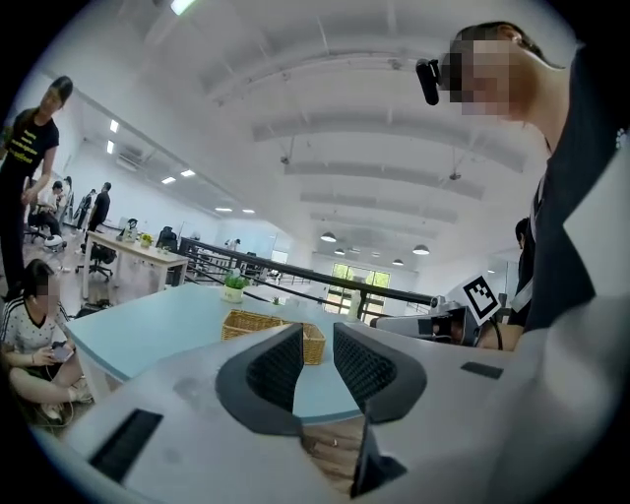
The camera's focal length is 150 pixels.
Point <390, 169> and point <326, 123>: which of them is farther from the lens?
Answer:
Point <390, 169>
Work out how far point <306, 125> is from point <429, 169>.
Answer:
9.2 feet
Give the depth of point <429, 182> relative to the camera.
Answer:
9.6 feet
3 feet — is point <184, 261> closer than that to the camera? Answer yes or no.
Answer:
No
